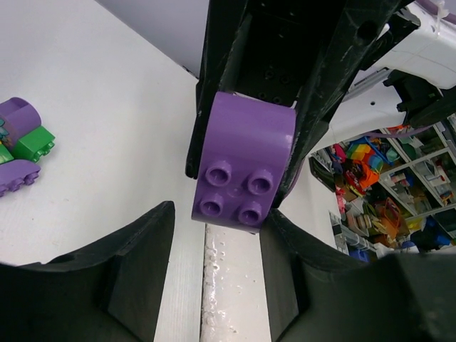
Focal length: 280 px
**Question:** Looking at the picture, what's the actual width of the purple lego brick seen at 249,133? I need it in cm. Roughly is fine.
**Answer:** 3

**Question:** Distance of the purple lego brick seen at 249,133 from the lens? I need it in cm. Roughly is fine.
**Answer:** 10

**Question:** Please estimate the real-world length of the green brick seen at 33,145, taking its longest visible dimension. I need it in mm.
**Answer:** 41

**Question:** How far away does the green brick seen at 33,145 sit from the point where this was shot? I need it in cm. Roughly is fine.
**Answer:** 29

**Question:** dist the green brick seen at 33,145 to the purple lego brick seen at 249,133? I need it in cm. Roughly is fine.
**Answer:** 28

